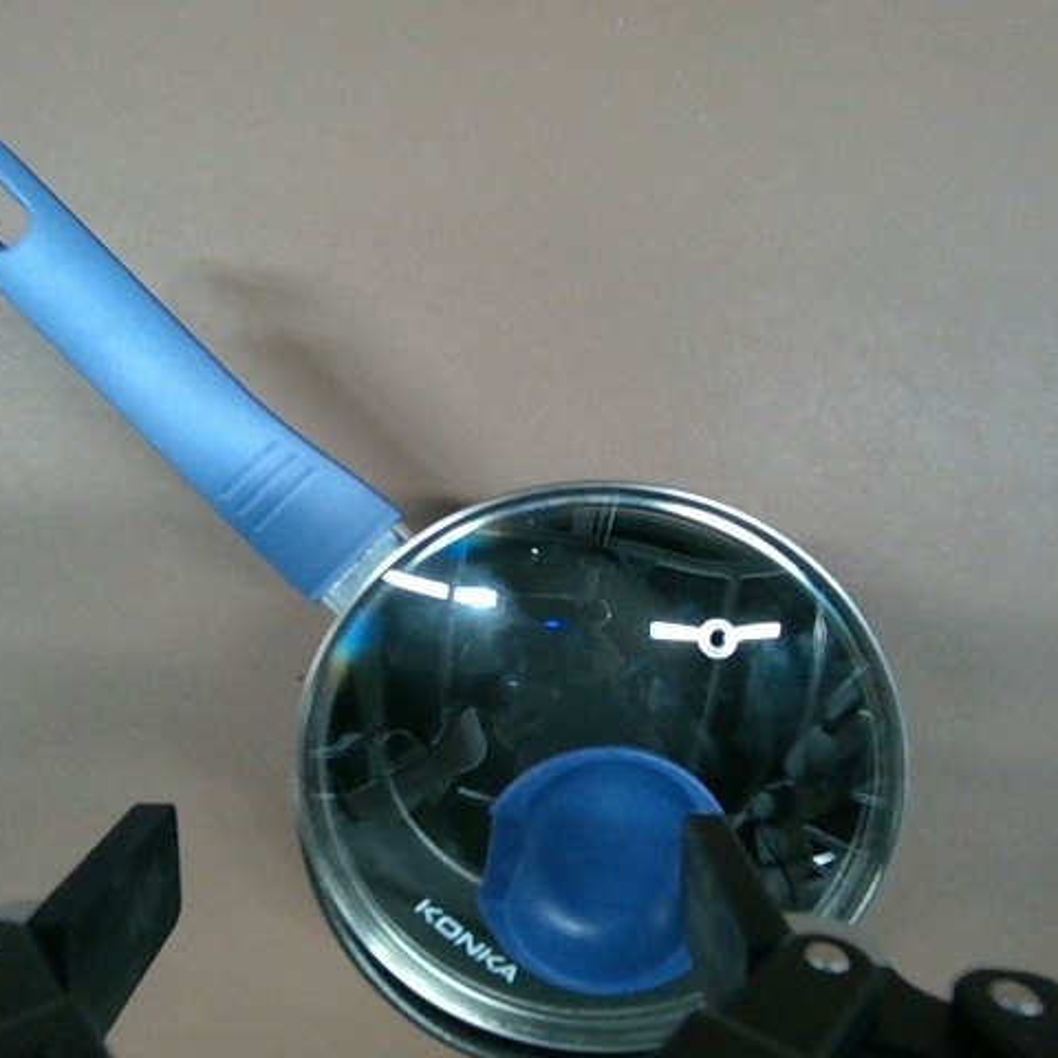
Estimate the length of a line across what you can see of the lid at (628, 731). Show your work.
Physical span ≈ 17.4 cm
Edges: (330, 922), (843, 594)
Apparent span = √((843 - 330)² + (922 - 594)²) = 609 px
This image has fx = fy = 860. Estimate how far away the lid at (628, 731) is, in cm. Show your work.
Distance from the camera = focal length × physical span / apparent span = 860 × 17.4 / 609 = 24.6 cm
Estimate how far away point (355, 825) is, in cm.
25.2
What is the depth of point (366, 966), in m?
0.254
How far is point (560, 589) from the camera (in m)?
0.231
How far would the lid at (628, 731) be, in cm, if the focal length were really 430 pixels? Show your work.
Distance from the camera = focal length × physical span / apparent span = 430 × 17.4 / 609 = 12.3 cm
